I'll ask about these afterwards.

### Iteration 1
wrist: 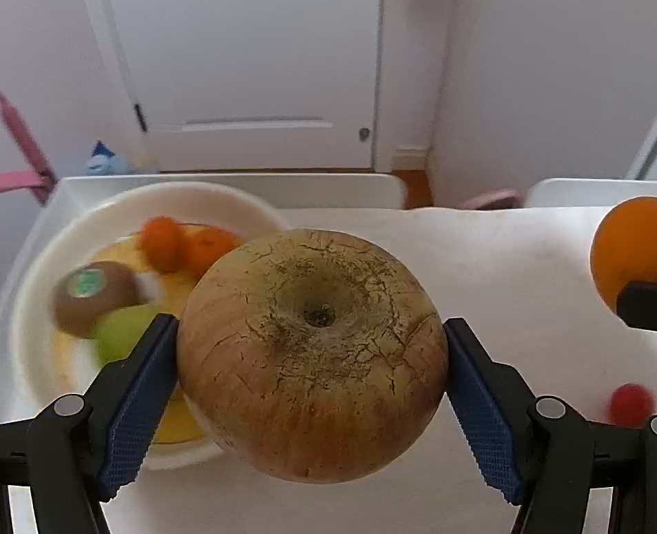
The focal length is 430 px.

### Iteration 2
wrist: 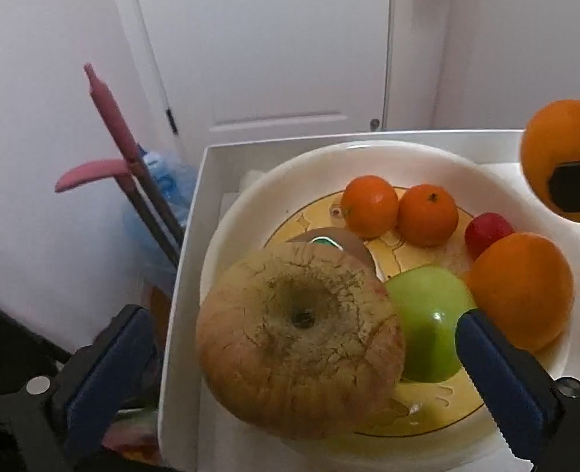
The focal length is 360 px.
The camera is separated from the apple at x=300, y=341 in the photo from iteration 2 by 10.0 cm.
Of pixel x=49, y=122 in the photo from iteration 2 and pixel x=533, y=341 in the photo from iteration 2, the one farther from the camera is pixel x=49, y=122 in the photo from iteration 2.
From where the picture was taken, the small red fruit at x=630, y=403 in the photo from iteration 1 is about 19.9 cm away.
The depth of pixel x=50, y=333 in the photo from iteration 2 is 58.6 cm.
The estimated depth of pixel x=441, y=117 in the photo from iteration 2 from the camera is 115.9 cm.
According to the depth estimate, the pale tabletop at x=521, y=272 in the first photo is 28.2 cm from the camera.
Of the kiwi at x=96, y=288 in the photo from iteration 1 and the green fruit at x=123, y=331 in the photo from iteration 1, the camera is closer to the green fruit.
